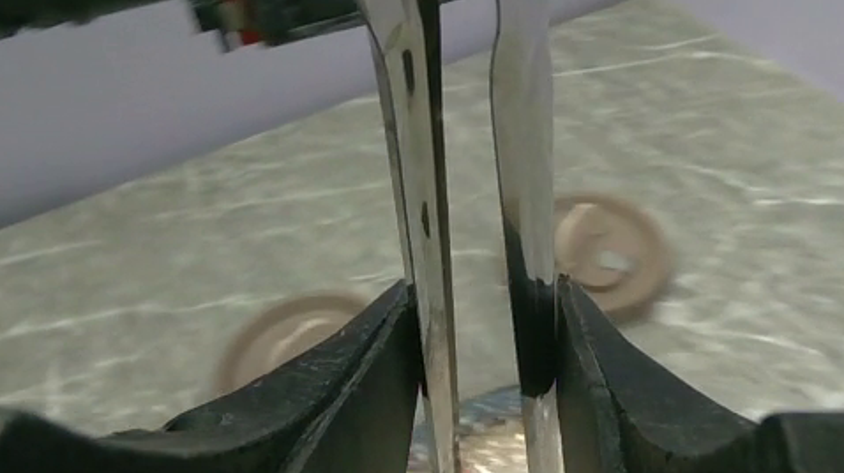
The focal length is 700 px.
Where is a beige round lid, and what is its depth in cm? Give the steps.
Pixel: (295, 325)
Endpoints: (221, 366), (351, 294)
Apparent size = √((351 - 221)² + (366 - 294)²) = 149 px
Actual size ≈ 9.1 cm
Depth = focal length · actual size / apparent size = 700 · 9.1 / 149 = 42.8 cm
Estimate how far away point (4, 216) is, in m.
0.59
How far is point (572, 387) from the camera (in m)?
0.10
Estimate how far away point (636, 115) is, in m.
0.62
